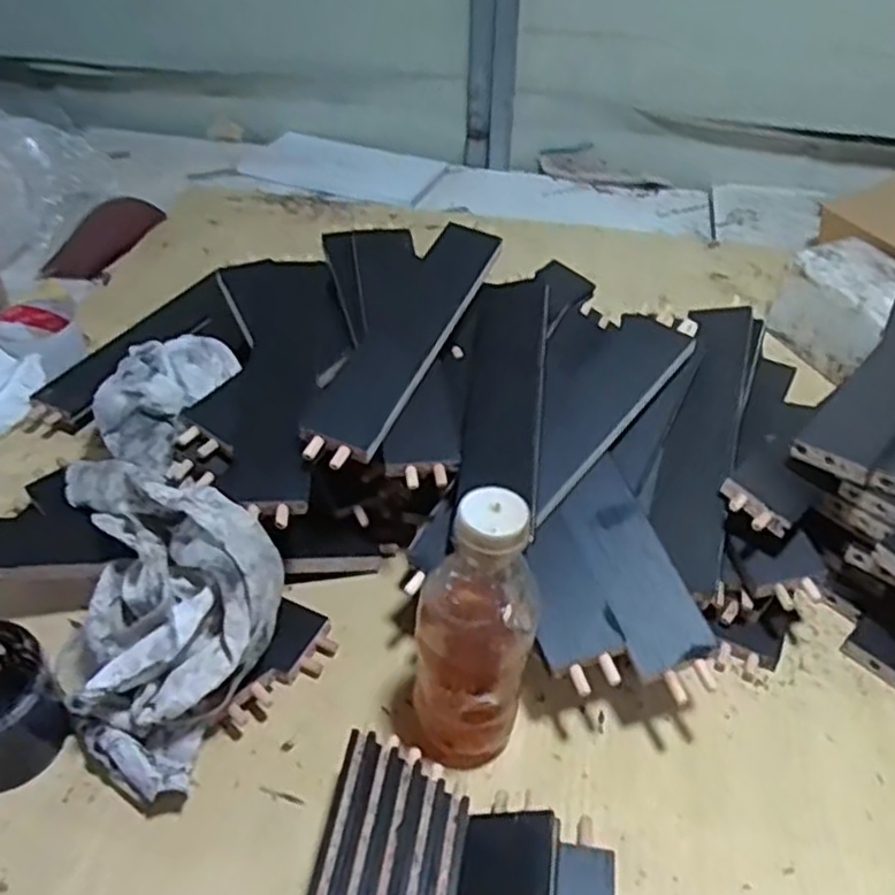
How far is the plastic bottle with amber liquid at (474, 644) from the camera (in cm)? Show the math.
Edge pixels: (499, 486), (450, 768)
Physical size ≈ 17.4 cm
Apparent size = sqrt((499 - 450)^2 + (768 - 486)^2) = 286 px
Focal length ≈ 830 px
Depth = focal length * physical size / apparent size = 830 * 17.4 / 286 = 50.5 cm
